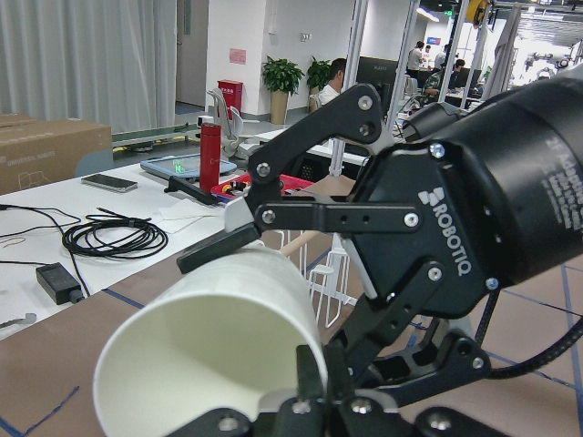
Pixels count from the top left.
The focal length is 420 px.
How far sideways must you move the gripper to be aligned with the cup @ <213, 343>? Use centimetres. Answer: 5.2 centimetres to the left
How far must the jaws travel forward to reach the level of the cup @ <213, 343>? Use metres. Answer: ~0.045 metres
